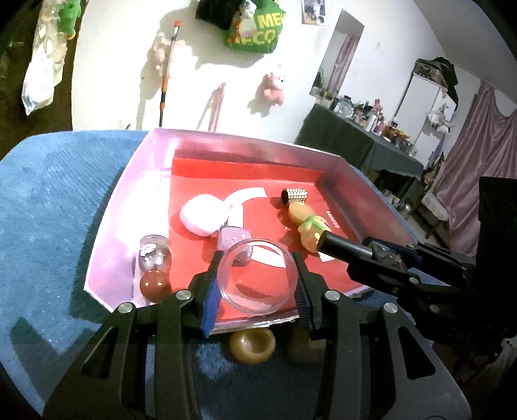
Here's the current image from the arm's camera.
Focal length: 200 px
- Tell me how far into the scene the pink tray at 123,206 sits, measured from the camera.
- around 0.142 meters
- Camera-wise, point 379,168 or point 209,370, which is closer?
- point 209,370
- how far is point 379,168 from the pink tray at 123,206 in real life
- around 1.491 meters
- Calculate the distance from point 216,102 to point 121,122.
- around 0.677 meters
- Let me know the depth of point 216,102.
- around 1.209 meters
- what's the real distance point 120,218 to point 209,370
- around 0.138 meters
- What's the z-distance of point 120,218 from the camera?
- around 0.134 meters
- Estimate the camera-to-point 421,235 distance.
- around 1.932 meters
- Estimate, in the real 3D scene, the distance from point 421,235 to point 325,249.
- around 2.802 meters
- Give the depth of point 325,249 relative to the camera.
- around 0.131 meters
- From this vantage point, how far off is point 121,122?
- around 1.032 meters
